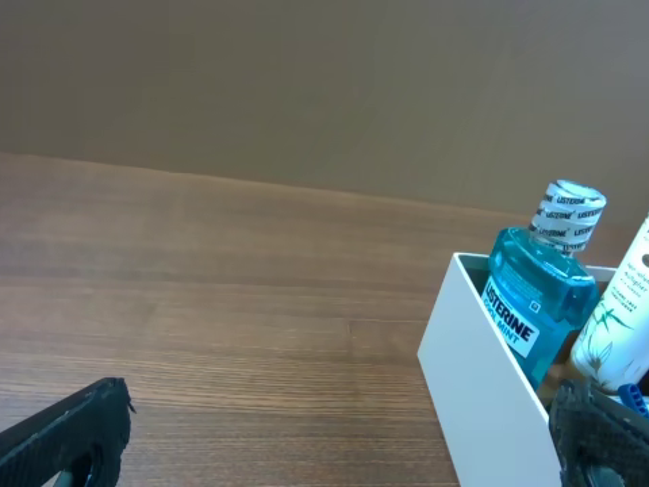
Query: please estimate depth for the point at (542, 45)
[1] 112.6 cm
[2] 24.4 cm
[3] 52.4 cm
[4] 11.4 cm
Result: [3]
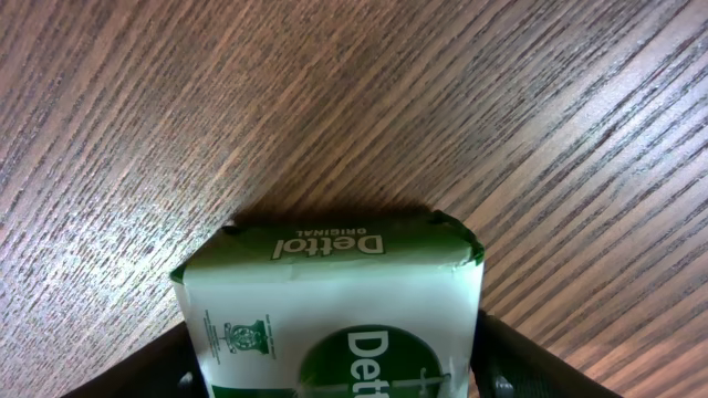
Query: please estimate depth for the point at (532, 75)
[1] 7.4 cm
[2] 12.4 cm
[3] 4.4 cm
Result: [1]
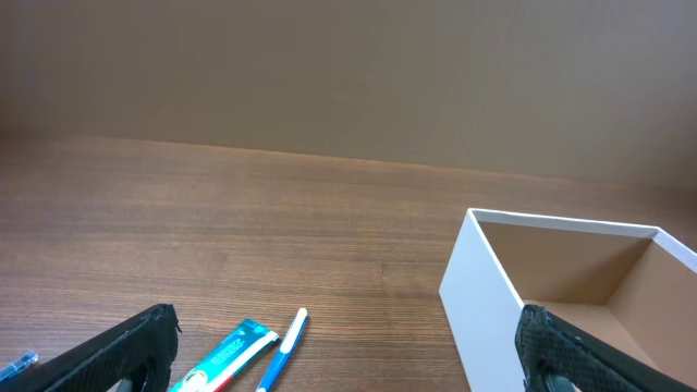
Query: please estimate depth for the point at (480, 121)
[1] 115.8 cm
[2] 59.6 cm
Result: [2]
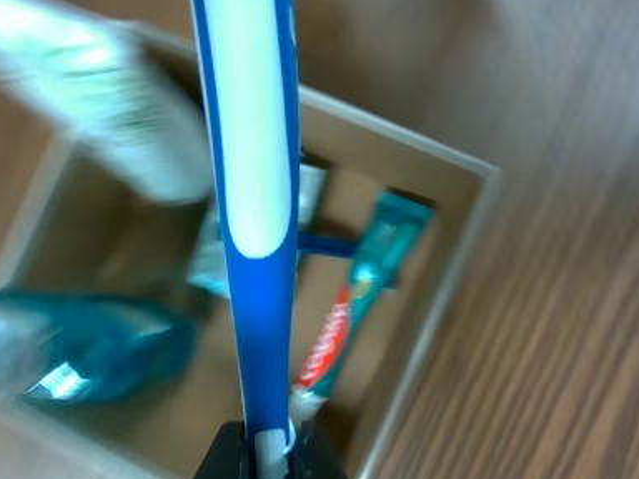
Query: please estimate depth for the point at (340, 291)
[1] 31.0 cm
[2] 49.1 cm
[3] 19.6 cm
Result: [1]
